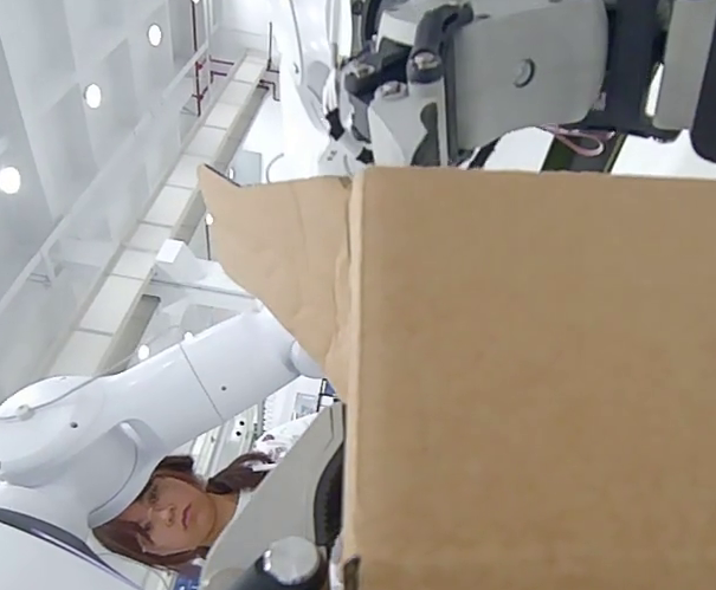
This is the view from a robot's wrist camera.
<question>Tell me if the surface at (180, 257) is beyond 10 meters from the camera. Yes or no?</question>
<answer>no</answer>
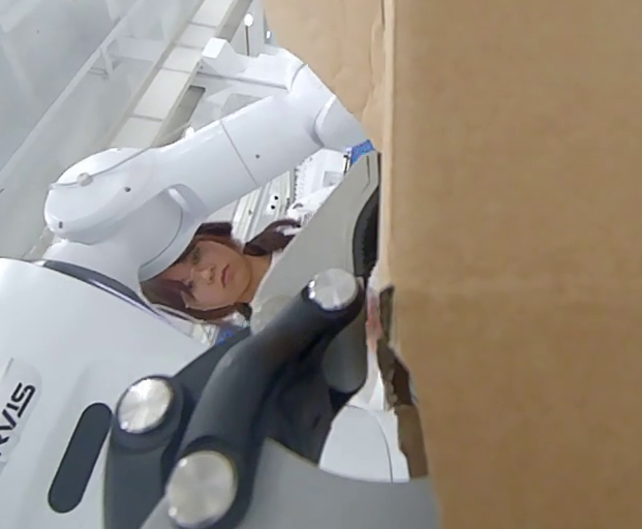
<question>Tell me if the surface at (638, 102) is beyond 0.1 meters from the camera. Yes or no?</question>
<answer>no</answer>
